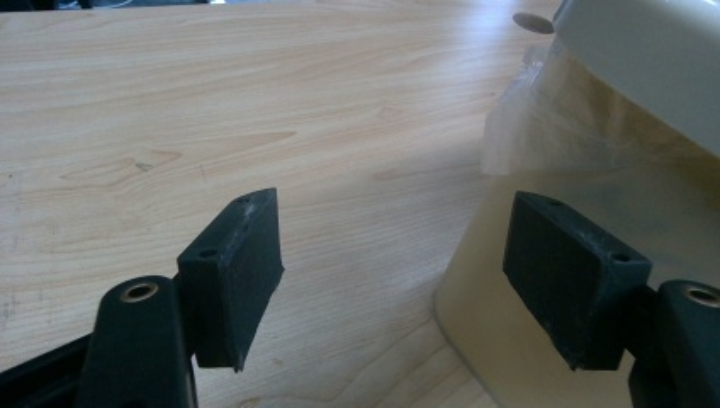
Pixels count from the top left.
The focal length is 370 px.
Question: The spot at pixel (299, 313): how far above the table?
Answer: About 0.0 centimetres.

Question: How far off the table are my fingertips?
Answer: About 7.7 centimetres.

